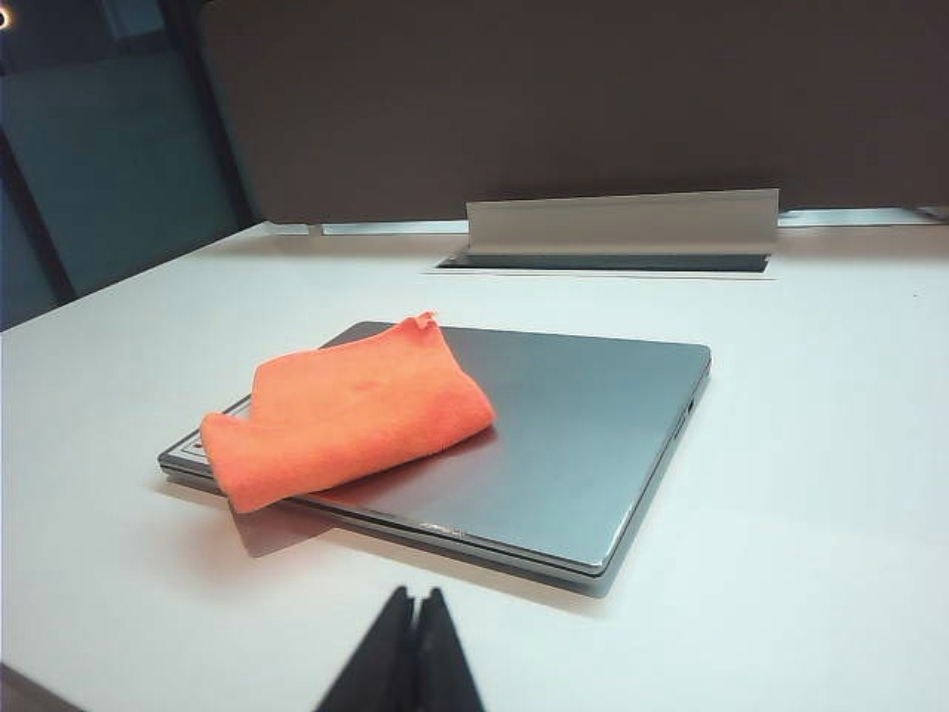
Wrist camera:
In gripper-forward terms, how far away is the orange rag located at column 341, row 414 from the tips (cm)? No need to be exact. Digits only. 27
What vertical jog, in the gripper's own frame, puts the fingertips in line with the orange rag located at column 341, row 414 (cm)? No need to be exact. down: 17
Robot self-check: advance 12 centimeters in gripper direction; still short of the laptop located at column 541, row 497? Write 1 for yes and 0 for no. 1
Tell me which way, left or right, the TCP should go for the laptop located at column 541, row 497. right
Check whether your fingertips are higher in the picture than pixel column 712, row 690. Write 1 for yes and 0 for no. 1
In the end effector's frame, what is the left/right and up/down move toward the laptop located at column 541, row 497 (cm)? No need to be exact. right: 4, then down: 17
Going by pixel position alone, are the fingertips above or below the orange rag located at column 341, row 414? below
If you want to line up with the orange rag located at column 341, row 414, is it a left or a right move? left
